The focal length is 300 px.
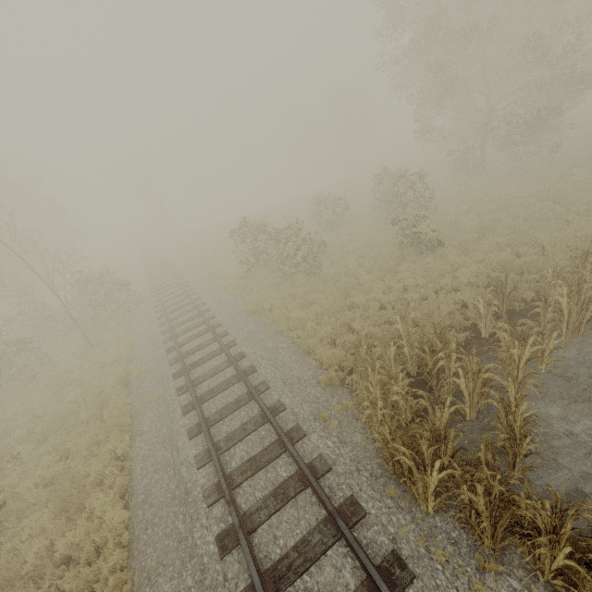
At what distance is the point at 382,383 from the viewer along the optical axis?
801cm

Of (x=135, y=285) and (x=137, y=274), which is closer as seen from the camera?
(x=135, y=285)

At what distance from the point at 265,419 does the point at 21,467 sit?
8.35 m

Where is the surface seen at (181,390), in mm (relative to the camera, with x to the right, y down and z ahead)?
(-3733, 3098, 9672)

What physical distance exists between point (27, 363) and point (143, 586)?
50.1 ft

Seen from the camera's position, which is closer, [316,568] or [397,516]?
[316,568]

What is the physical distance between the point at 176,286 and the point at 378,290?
13579 mm

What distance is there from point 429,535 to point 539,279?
9.10 m

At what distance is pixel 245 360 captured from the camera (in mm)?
10195

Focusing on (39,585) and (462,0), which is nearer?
(39,585)

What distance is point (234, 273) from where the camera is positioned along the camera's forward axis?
19797mm

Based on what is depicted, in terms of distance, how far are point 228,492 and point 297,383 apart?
3347 mm

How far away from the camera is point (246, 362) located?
10086 millimetres

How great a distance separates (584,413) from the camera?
6.30m

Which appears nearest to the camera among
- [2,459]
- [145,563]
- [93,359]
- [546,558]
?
[546,558]

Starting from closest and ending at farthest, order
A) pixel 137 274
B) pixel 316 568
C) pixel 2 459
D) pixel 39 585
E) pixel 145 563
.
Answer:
pixel 316 568 < pixel 145 563 < pixel 39 585 < pixel 2 459 < pixel 137 274

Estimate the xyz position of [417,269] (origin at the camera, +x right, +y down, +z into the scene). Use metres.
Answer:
(5.35, -1.16, 13.02)

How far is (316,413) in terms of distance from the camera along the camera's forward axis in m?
7.51

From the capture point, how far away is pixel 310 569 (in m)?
4.75

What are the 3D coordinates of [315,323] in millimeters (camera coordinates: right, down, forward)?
(760, 1042, 11305)

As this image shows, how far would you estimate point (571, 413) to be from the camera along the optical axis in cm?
637

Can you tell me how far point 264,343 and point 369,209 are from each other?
16.6m

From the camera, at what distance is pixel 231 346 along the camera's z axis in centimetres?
1112
